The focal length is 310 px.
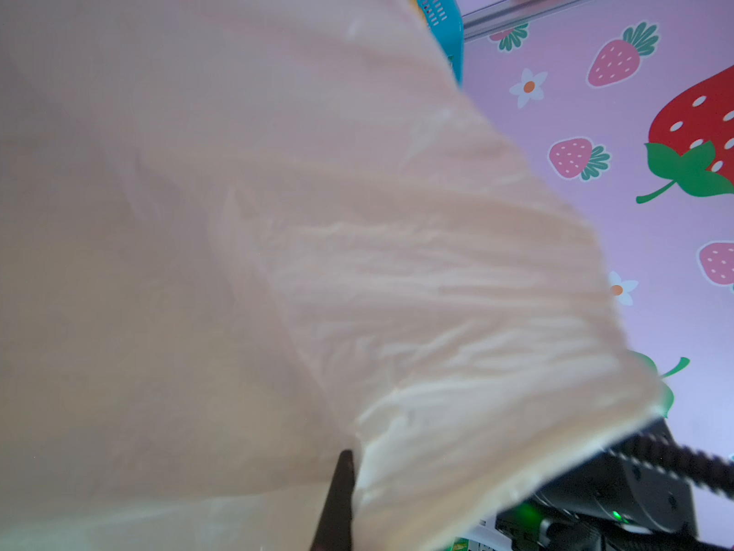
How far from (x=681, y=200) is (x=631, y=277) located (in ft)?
0.438

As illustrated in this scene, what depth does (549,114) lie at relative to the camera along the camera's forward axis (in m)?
0.614

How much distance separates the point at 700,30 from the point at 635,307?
41.3cm

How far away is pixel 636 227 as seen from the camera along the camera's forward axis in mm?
569

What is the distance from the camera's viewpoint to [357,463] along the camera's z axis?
0.074 m

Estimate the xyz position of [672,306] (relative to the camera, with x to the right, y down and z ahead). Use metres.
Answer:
(0.539, 0.053, 0.559)

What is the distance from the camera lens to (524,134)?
64.0cm

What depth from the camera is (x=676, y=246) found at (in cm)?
54.6

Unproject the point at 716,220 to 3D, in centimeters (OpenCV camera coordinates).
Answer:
(56.1, -8.1, 51.8)

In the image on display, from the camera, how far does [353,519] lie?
0.206 ft

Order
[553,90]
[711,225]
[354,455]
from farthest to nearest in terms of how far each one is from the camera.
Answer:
[553,90] → [711,225] → [354,455]

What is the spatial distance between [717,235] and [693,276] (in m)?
0.066

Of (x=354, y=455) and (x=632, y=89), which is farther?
(x=632, y=89)

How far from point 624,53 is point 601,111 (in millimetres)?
83

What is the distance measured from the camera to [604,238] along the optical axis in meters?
0.595

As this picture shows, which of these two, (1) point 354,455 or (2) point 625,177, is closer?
(1) point 354,455

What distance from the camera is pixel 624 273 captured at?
0.587m

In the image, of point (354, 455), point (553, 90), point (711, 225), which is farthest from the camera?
point (553, 90)

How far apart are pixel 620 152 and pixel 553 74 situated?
0.181 metres

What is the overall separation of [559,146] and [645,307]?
0.321 m

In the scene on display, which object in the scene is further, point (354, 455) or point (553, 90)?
point (553, 90)

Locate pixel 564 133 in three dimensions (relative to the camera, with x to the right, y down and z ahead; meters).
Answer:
(0.372, -0.249, 0.606)

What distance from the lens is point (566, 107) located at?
599mm
